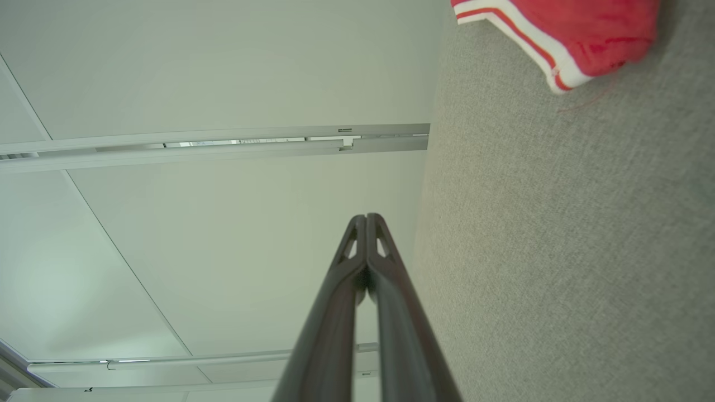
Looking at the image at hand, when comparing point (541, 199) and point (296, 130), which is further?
point (296, 130)

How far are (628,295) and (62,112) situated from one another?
97.7cm

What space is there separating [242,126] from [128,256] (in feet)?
1.887

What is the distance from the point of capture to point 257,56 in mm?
573

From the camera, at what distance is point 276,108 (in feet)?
2.074

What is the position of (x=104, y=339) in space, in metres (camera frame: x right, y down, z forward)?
(-0.961, 0.537, 1.001)

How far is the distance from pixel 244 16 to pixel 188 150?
0.335 m

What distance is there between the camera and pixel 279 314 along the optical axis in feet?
3.238

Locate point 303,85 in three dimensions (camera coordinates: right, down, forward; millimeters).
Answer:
(-119, -255, 613)

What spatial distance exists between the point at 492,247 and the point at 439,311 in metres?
0.187

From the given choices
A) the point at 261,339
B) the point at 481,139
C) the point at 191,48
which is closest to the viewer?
the point at 481,139

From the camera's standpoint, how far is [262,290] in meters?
0.916

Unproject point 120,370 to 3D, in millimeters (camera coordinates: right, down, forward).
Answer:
(-985, 717, 1095)

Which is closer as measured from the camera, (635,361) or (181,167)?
(635,361)

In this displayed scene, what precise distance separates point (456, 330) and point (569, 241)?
0.213m

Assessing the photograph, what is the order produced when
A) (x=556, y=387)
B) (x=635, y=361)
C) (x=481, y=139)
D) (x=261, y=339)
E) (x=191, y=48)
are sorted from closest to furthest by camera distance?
(x=635, y=361)
(x=556, y=387)
(x=481, y=139)
(x=191, y=48)
(x=261, y=339)

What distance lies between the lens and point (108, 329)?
3.184 ft

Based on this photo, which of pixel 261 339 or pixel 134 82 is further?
pixel 261 339

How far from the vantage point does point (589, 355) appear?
0.147 meters

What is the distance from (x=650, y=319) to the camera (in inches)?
4.52

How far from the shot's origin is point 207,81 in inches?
23.20

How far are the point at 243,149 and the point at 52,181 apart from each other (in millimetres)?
518

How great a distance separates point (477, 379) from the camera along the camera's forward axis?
0.916 feet
